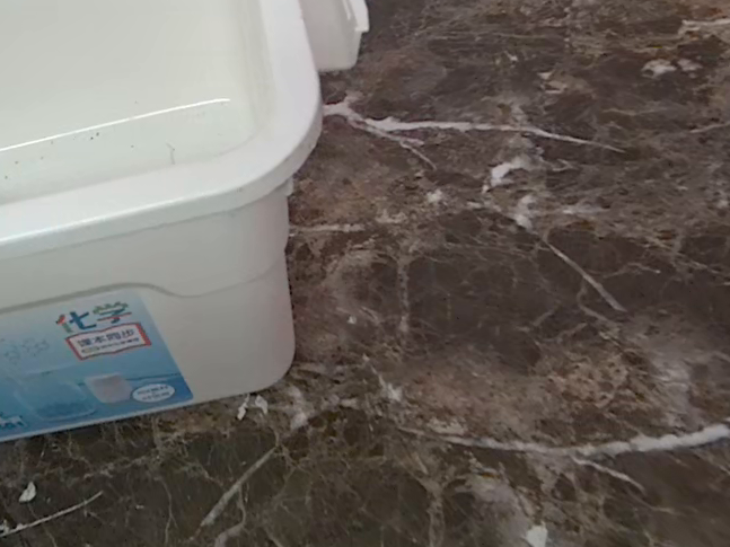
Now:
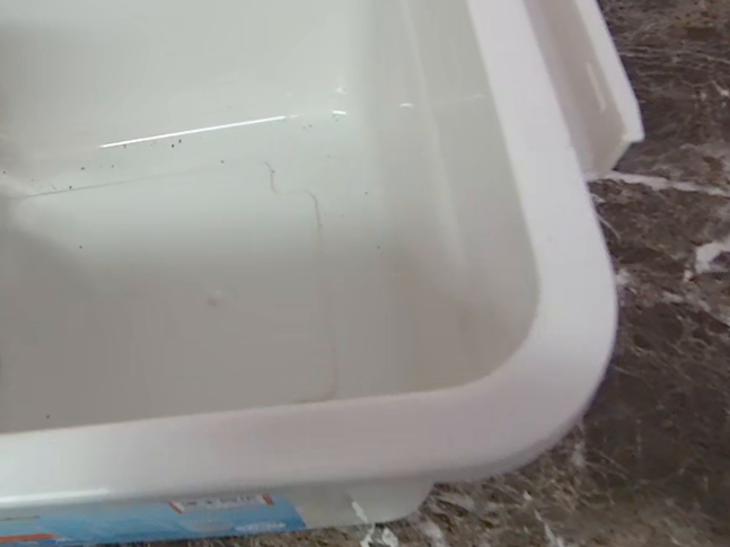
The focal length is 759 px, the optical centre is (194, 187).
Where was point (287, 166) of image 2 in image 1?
[179, 142]
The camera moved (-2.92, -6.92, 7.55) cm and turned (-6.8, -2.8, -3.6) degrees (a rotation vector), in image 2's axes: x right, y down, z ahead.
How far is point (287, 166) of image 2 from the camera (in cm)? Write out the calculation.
Same point in image 1: (179, 142)
Lens distortion: small
Corrected for the turn = (179, 142) rotated by (6.8, 2.8, 3.6) degrees = (222, 51)
Disparity in y = 51 - 166 = -115 px
Pixels from centre = 51 - 187 = -136 px
Depth = (focal length * move down - pixels from centre * move ahead) / disparity = (759 * (-6.92) - (-136) * 7.55) / (-115) = (-5252.28 - (-1026.8)) / (-115) = -4225.48 / (-115) = 36.7 cm
